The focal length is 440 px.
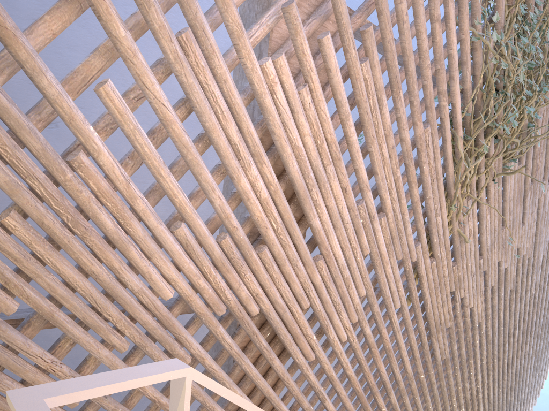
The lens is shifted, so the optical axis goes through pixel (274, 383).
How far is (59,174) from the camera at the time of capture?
76cm

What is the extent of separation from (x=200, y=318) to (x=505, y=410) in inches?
149

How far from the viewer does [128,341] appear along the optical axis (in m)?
2.71

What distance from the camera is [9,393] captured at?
0.92 ft

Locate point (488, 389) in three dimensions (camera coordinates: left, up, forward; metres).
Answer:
(-1.67, -0.05, 3.44)

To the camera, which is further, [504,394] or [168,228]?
[504,394]

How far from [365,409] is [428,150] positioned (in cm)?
104

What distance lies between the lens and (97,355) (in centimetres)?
94

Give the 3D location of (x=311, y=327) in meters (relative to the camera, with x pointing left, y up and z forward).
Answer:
(-0.13, 0.19, 1.54)

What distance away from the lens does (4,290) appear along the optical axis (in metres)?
0.82

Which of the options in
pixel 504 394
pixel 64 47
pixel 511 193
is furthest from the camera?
pixel 504 394

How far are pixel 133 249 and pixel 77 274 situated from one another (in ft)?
0.41

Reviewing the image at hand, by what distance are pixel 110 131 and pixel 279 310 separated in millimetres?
627

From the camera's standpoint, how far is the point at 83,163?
30.6 inches

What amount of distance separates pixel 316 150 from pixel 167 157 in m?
1.57

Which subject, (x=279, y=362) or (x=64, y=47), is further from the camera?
(x=64, y=47)

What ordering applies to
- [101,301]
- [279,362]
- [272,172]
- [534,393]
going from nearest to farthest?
1. [101,301]
2. [272,172]
3. [279,362]
4. [534,393]

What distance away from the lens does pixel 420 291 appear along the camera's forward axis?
4.53m

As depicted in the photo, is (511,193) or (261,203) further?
(511,193)

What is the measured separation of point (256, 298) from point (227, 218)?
0.24 metres

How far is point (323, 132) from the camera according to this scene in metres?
1.18

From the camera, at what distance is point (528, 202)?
2436 mm

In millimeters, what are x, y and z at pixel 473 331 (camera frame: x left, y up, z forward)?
(-1204, 309, 2666)
